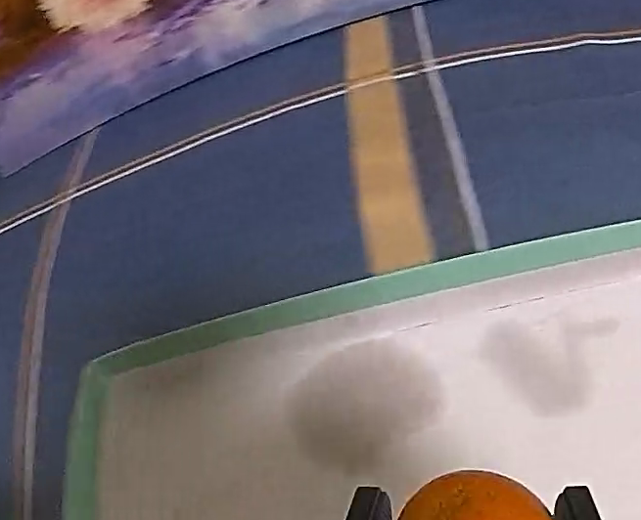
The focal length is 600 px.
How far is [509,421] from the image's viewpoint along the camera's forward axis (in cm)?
18.9

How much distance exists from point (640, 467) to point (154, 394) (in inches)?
7.68

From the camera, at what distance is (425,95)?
29.1cm

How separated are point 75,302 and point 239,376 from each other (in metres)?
0.122

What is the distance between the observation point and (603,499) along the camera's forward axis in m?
0.163

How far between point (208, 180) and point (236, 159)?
0.058 ft

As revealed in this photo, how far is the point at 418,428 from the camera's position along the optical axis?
200 millimetres

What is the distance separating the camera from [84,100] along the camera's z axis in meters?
0.394

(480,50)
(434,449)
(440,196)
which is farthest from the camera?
(480,50)

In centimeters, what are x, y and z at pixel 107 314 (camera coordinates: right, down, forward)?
(-10.9, 2.4, 29.0)

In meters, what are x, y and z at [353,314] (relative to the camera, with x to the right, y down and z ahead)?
(0.012, 0.020, 0.221)

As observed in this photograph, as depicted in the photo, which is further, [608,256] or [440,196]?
[440,196]

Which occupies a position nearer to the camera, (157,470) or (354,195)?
(157,470)

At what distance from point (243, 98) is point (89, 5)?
130 mm

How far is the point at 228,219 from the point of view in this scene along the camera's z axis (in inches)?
11.42

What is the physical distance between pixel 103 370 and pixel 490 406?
157 millimetres

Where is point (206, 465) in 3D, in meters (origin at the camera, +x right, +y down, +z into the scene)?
(-0.048, 0.078, 0.224)

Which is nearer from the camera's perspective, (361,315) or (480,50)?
(361,315)

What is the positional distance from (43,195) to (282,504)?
28.8 cm

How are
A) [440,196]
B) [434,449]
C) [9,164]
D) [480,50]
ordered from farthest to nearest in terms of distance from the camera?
1. [9,164]
2. [480,50]
3. [440,196]
4. [434,449]

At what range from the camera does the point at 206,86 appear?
378 millimetres

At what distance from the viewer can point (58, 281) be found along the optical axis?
1.054 ft

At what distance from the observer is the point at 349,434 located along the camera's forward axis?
209mm
